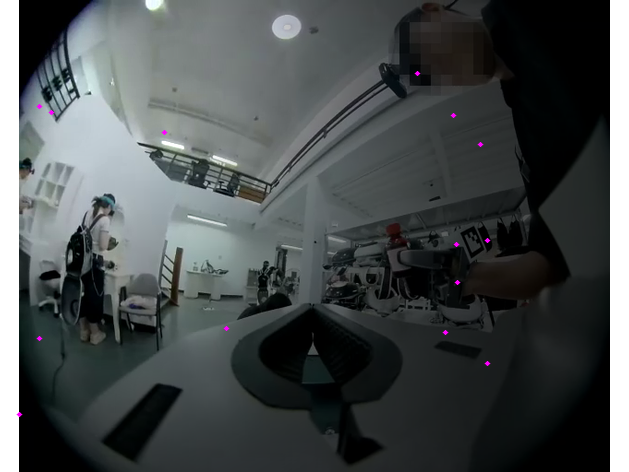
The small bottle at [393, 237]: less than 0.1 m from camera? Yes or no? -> no
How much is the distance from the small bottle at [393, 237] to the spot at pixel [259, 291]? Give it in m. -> 3.8
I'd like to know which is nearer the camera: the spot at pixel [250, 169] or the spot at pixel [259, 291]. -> spot at pixel [259, 291]
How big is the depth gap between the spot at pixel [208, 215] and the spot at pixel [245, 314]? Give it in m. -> 2.9
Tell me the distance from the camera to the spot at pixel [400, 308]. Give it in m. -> 1.0
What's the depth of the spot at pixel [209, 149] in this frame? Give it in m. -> 4.7
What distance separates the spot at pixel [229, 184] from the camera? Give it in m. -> 3.5
